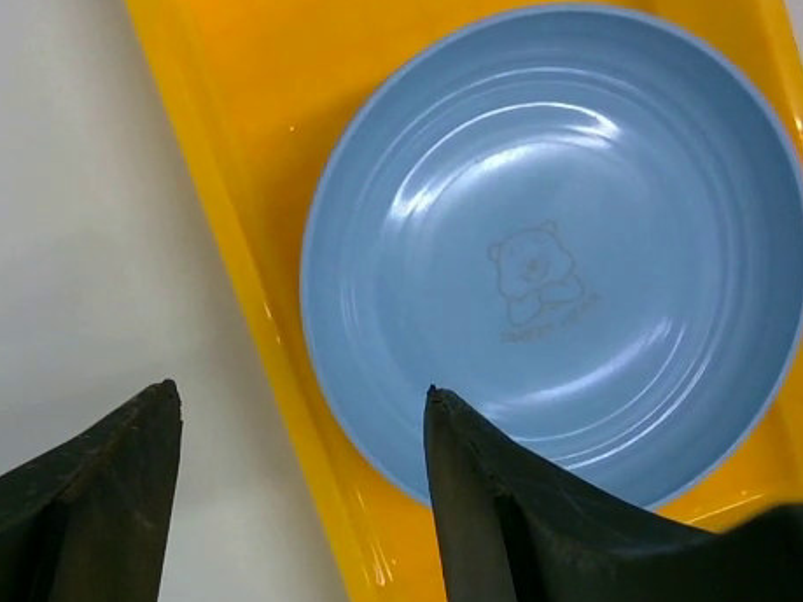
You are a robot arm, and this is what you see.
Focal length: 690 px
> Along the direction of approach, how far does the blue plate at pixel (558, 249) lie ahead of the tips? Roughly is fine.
About 12 cm.
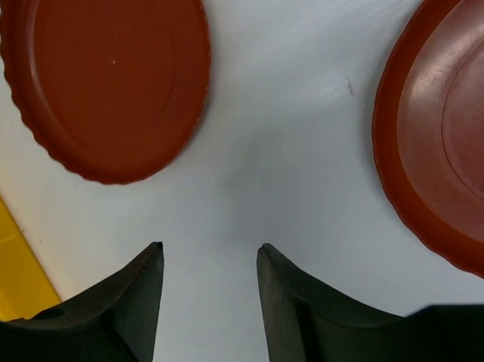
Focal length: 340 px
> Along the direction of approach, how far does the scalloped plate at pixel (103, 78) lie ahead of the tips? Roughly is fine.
About 14 cm.
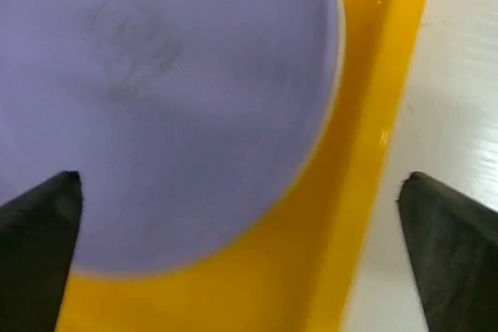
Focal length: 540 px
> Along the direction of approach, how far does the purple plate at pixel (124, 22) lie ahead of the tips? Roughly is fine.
About 9 cm.
